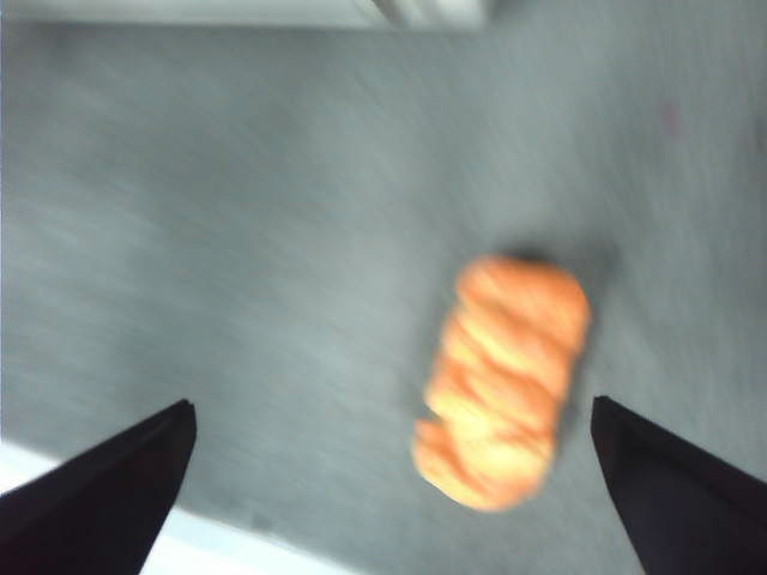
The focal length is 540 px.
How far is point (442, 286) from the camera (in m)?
0.281
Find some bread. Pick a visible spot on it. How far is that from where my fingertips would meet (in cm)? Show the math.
Where the fingertips would meet: pixel (397, 415), depth ≈ 12.3 cm
Bread: pixel (503, 381), depth ≈ 22.9 cm
Ahead = object depth − fingertip depth = 22.9 − 12.3 = 10.6 cm
Right of the fingertips ≈ 4.6 cm
Down from the fingertips ≈ 1.1 cm
Total distance = √(ahead² + right² + down²) = √(10.6² + 4.6² + 1.1²) = 11.6 cm
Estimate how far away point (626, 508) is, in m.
0.107
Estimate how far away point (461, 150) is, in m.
0.286
